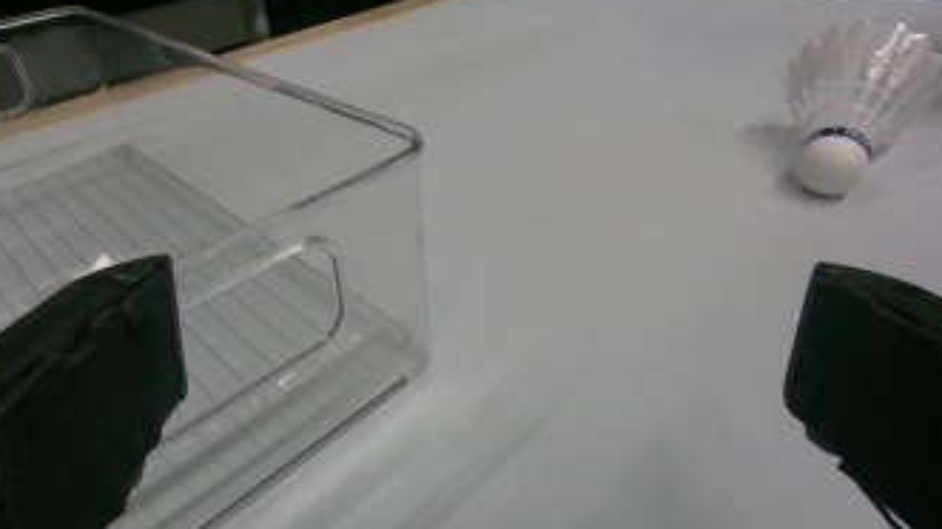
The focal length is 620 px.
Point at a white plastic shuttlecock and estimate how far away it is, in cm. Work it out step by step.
Pixel: (863, 72)
Edge pixels: (806, 140), (907, 28)
Apparent size = sqrt((907 - 806)^2 + (140 - 28)^2) = 151 px
Physical size: about 6.9 cm
Depth = focal length * physical size / apparent size = 620 * 6.9 / 151 = 28.3 cm
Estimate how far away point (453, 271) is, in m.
0.240
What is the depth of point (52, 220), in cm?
28.8
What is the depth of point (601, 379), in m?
0.193
